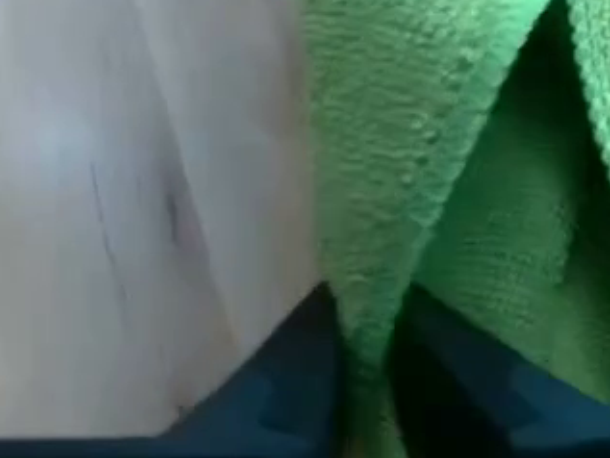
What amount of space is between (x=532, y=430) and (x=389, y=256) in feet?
0.104

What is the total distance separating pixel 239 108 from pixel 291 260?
3.4 centimetres

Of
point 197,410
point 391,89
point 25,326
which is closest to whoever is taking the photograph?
point 197,410

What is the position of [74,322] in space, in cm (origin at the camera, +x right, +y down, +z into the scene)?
(-3.9, 1.6, 10.7)

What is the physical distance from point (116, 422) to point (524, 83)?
0.291ft

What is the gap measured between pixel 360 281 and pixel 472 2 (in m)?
0.040

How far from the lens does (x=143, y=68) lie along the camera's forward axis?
12.7cm

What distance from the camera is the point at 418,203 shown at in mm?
83

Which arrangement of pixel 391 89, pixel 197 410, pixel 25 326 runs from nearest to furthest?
1. pixel 197 410
2. pixel 391 89
3. pixel 25 326

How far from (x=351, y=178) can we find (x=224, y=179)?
0.038m

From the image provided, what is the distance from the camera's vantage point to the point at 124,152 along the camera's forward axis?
0.119 m

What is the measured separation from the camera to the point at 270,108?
0.420ft

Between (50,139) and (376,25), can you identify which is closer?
(376,25)

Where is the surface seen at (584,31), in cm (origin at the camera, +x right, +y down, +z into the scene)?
(4.2, -3.0, 9.3)

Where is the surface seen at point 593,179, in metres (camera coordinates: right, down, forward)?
(0.050, -0.009, 0.107)

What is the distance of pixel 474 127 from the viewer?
0.080 meters

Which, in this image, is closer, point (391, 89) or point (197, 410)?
point (197, 410)

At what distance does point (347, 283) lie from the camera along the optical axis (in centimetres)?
9.0

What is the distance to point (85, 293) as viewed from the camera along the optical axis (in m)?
0.109

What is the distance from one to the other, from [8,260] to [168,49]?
0.053 m

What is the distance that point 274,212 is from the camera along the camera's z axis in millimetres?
120

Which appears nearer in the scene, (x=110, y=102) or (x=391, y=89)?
(x=391, y=89)

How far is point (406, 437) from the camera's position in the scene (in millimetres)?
93
